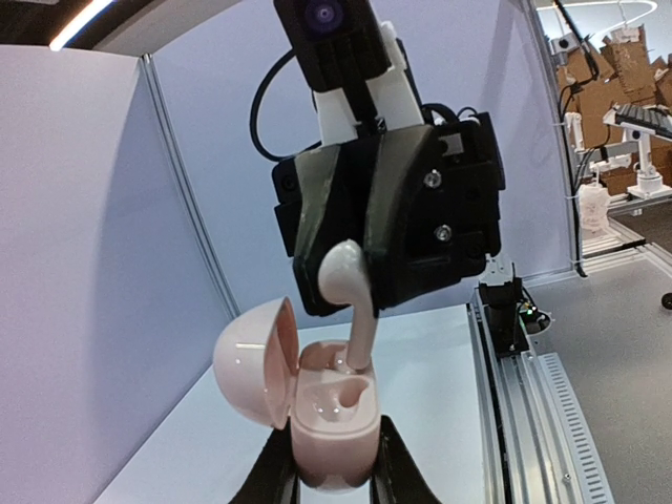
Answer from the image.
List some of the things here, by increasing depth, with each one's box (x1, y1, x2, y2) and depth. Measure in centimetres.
- cardboard box: [566, 44, 616, 82]; 63.8 cm
- white plastic bag: [579, 184, 610, 233]; 92.7 cm
- cardboard box: [601, 168, 636, 196]; 105.3 cm

